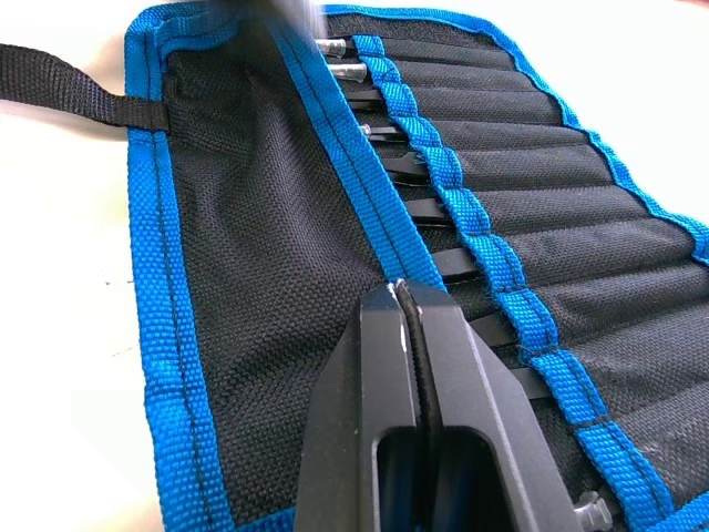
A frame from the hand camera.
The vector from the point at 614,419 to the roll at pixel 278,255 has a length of 3.3 inches.
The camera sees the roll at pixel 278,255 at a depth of 4.1 inches.
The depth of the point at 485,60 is 8.1 inches.
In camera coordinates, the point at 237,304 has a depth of 3.9 inches.
